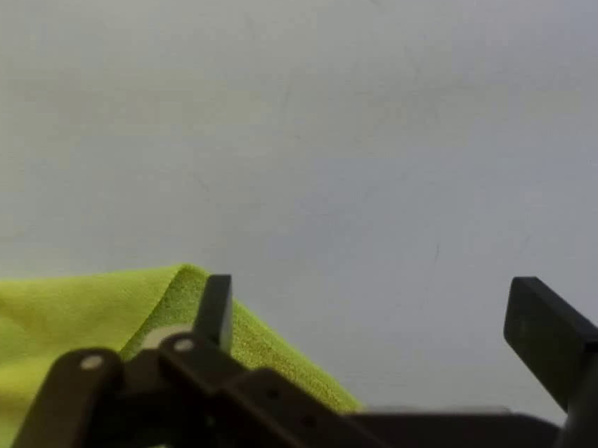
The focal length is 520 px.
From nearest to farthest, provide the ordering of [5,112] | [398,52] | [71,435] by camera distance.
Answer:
[71,435] → [398,52] → [5,112]

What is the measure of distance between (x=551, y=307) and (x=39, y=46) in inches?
10.87

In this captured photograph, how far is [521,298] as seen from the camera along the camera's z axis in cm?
15.5

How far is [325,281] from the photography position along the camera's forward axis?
27.6 centimetres

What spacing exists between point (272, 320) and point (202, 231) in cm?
6.2

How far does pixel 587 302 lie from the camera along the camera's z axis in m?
0.266

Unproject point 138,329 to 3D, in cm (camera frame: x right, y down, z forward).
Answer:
(-8.9, 5.9, 28.2)

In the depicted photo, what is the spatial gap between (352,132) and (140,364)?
7.13 inches

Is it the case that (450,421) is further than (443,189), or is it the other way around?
(443,189)

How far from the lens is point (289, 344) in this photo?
28.1cm

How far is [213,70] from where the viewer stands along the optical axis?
26.8cm

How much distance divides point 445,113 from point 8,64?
236mm

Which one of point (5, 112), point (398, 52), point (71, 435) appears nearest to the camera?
point (71, 435)

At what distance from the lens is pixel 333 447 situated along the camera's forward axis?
0.254 ft

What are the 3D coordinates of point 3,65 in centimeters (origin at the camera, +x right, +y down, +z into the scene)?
(-16.4, -8.8, 27.9)

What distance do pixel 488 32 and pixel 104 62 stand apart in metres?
0.197

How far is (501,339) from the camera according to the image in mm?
271

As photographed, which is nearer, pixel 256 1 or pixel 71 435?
pixel 71 435

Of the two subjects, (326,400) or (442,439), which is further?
(326,400)

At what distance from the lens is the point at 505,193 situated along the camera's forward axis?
26.3 cm

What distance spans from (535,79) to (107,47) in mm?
219

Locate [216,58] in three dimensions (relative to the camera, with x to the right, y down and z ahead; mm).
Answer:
(-43, -86, 267)

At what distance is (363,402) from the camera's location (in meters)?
0.282
